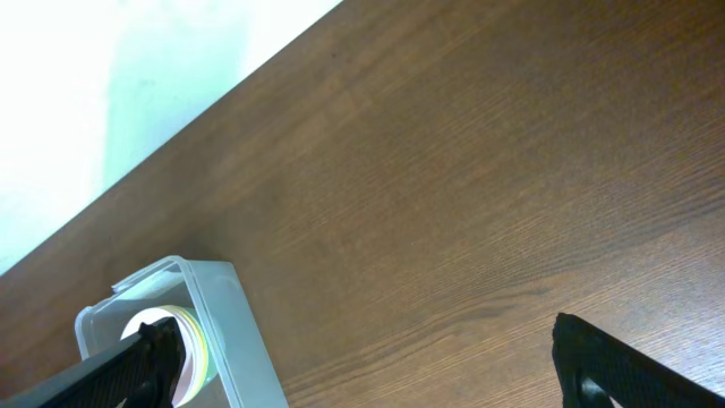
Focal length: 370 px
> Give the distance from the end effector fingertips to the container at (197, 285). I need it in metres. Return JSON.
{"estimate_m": 0.357}
